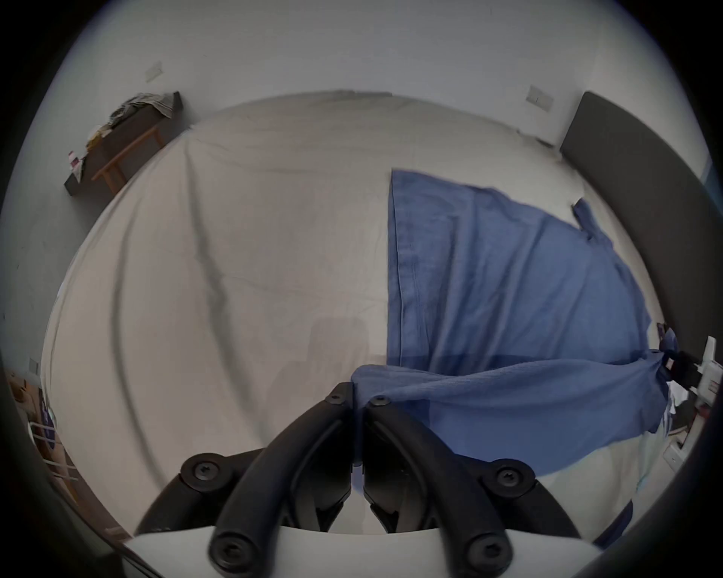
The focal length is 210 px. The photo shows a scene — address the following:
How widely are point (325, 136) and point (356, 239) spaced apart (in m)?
0.349

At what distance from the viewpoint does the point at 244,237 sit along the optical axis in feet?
0.805

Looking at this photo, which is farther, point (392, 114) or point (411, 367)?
point (392, 114)

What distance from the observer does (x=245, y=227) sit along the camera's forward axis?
254mm

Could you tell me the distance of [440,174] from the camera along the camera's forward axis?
13.38 inches

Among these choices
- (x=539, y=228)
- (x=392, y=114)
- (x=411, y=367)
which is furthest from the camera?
(x=392, y=114)

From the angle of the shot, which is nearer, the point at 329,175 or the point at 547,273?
the point at 547,273

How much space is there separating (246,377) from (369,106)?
2.816ft

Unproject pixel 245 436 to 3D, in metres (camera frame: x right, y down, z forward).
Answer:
(-0.100, 0.125, 0.138)

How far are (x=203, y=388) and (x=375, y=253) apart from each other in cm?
22.9

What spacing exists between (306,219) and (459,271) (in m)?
0.197

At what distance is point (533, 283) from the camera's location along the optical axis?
0.214 metres

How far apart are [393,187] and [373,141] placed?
198 mm

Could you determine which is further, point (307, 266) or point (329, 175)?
point (329, 175)

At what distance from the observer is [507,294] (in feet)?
0.670

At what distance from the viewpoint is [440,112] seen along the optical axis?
63.0 cm

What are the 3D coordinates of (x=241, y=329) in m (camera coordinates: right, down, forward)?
(-0.117, 0.038, 0.187)

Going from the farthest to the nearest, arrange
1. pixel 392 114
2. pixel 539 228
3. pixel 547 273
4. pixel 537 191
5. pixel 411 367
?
pixel 392 114 → pixel 537 191 → pixel 539 228 → pixel 547 273 → pixel 411 367

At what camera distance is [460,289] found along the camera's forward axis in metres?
0.208

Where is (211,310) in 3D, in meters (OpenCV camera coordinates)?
(-0.162, 0.022, 0.194)

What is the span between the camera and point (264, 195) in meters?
0.290

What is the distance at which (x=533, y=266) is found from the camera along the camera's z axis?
229mm

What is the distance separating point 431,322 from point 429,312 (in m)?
0.010
